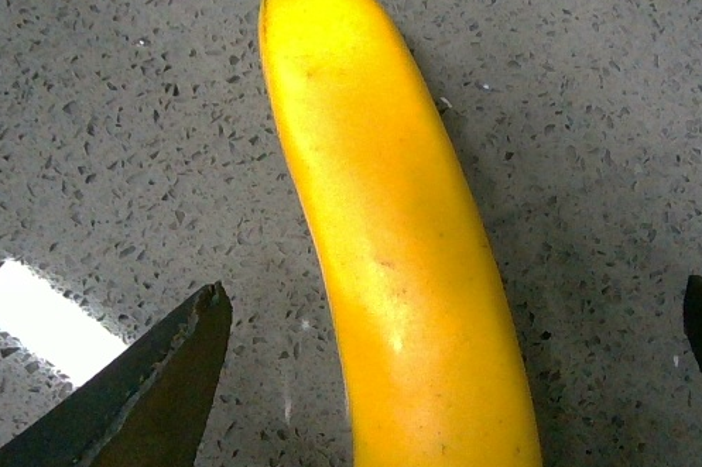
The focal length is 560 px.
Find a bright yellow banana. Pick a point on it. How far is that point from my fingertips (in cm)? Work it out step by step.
Where the fingertips would meet: pixel (439, 293), depth: about 10.0 cm
Bright yellow banana: pixel (442, 415), depth: about 9.6 cm
Ahead = object depth - fingertip depth = 9.6 - 10.0 = -0.4 cm
Right of the fingertips: about 0.0 cm
Down from the fingertips: about 2.0 cm
Total distance = sqrt(ahead^2 + right^2 + down^2) = sqrt((-0.4)^2 + 0.0^2 + 2.0^2) = 2.0 cm
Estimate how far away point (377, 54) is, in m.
0.113
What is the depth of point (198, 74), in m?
0.144
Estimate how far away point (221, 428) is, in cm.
12.5
